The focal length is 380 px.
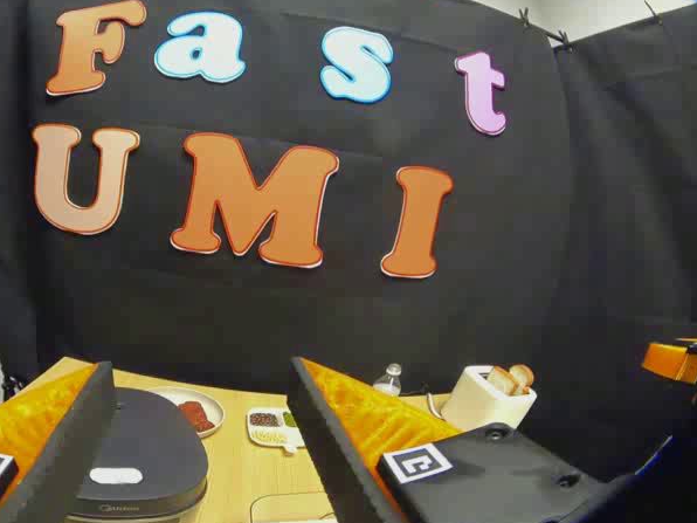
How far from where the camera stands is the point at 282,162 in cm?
84.0

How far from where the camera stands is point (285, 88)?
0.82m

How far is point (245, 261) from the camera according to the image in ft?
2.85

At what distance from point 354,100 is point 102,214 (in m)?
0.72

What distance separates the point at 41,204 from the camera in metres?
0.72

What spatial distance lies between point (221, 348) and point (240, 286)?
19.6 cm

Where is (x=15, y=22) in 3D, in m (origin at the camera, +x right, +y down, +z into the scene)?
(-0.899, -0.810, 0.543)

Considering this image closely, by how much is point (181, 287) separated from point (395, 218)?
567 mm

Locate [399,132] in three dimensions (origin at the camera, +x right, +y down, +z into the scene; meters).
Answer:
(0.150, -0.355, 0.909)

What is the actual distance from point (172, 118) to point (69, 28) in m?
0.47

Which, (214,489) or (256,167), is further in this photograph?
(256,167)

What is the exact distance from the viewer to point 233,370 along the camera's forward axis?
92.1 centimetres

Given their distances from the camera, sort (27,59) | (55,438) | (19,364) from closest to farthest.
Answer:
(55,438) < (27,59) < (19,364)

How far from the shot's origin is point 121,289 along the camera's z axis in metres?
0.81

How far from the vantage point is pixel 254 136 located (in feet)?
2.68

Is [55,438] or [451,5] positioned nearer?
[55,438]

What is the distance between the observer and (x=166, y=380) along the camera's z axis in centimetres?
85.1

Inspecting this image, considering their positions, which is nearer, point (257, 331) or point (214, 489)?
point (214, 489)

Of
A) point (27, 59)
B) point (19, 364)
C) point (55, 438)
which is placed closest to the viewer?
point (55, 438)

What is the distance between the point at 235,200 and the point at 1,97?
78.9 centimetres

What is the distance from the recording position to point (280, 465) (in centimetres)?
61.4

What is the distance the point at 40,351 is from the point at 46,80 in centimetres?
97.1

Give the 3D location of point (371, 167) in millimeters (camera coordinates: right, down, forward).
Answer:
(65, -253, 904)
